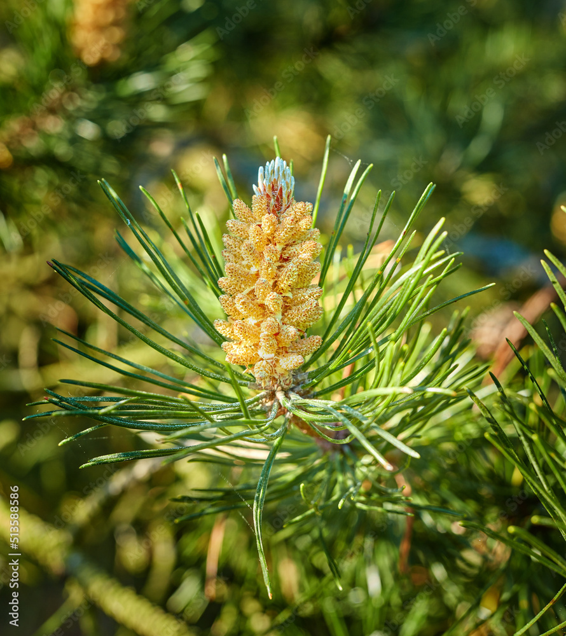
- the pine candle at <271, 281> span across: 2.3 centimetres
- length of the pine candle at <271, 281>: 5.3 centimetres
